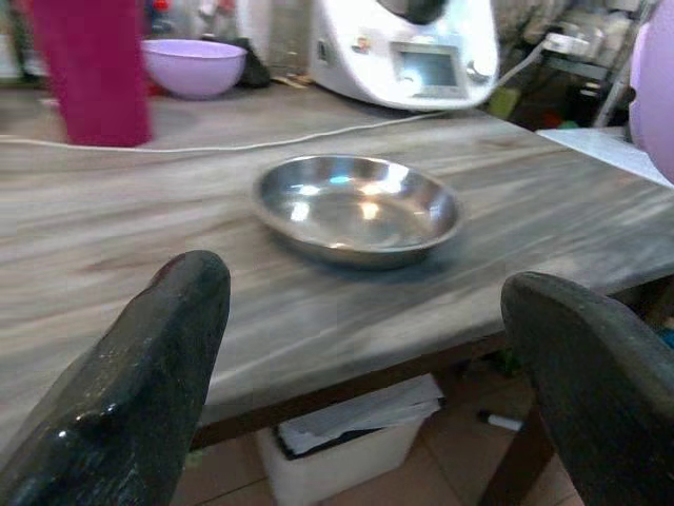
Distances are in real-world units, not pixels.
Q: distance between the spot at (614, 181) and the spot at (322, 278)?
16.1 in.
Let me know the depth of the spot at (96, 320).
9.1 in.
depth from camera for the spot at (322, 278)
11.1 in.
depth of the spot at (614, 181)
19.6 in.
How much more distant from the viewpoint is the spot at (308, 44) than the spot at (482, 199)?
13.0 in.
